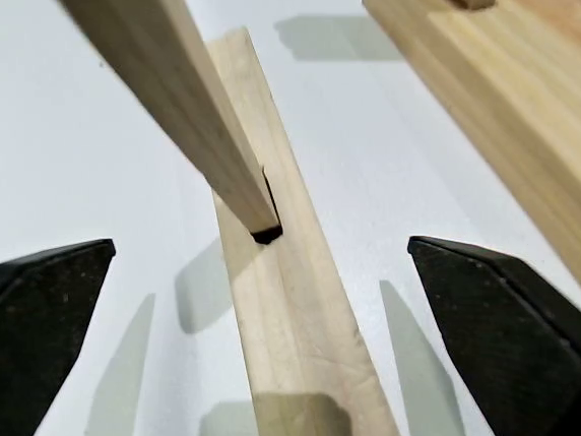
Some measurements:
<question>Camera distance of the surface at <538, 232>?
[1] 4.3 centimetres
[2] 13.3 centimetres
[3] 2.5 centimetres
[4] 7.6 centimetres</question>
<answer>2</answer>
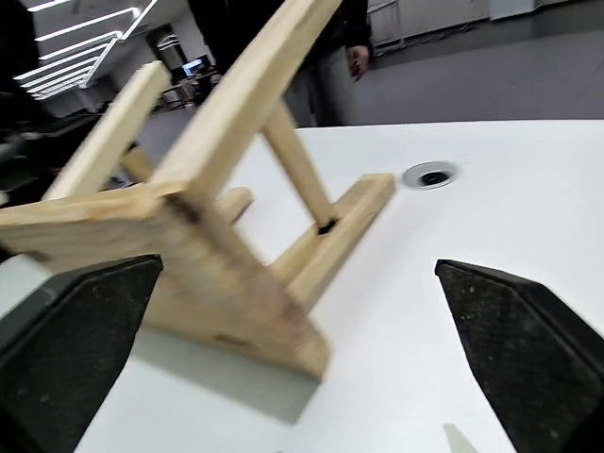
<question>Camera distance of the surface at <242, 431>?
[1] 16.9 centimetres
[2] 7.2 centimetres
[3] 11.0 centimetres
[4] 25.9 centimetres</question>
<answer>1</answer>
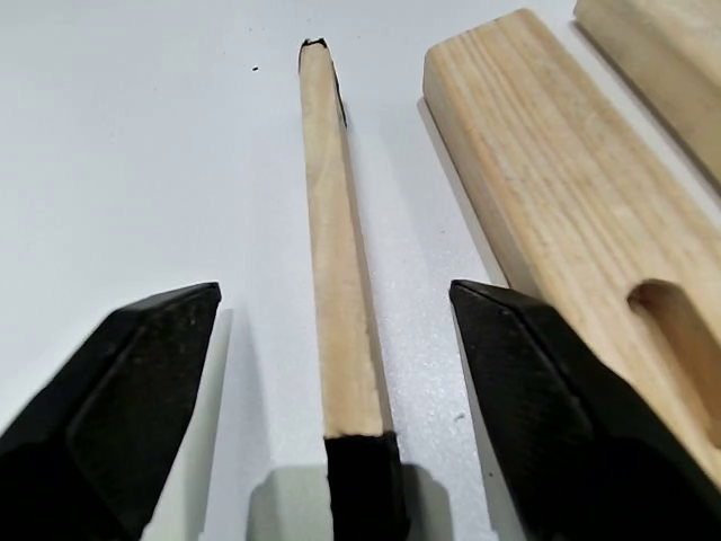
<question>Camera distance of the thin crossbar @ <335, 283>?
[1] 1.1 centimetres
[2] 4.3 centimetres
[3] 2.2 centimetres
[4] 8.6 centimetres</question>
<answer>4</answer>
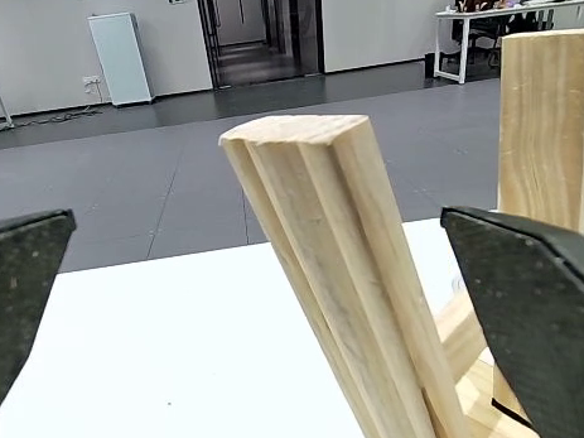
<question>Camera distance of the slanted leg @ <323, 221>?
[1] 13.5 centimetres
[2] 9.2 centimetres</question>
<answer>2</answer>
